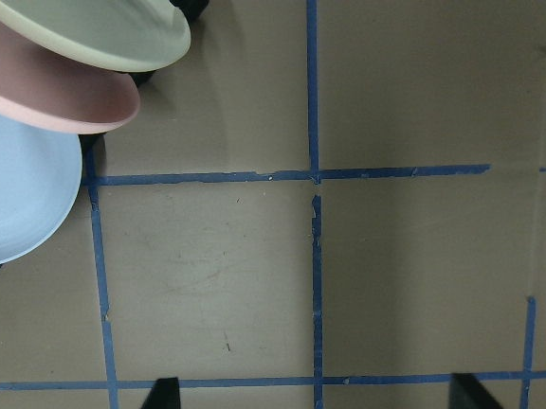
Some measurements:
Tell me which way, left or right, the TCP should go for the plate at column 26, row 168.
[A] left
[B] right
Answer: A
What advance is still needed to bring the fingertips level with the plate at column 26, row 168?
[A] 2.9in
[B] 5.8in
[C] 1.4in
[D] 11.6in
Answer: D
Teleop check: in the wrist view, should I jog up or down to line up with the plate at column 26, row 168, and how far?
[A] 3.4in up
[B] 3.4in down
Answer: A
